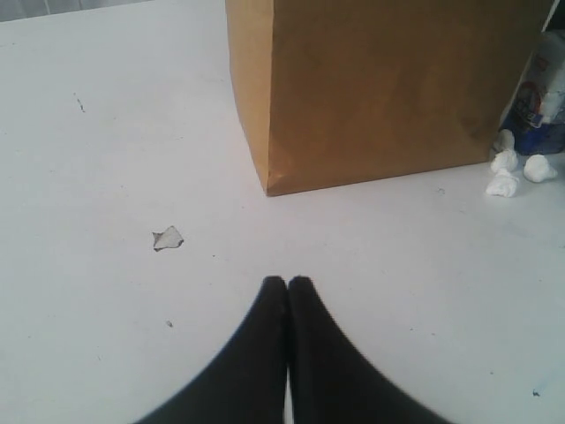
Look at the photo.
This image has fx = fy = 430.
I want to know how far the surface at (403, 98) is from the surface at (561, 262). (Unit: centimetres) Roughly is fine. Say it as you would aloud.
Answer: sixteen centimetres
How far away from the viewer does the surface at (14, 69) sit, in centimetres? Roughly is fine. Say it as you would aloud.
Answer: forty-nine centimetres
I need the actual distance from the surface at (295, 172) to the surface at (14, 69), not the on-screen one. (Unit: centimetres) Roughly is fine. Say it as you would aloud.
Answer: thirty-seven centimetres
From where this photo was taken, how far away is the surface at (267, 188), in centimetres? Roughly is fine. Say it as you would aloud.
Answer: thirty-four centimetres
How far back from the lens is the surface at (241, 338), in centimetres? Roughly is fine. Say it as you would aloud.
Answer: eight centimetres
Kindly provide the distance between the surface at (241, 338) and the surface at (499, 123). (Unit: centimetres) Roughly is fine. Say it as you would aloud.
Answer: thirty-five centimetres
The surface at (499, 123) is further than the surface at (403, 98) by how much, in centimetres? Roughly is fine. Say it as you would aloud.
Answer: five centimetres
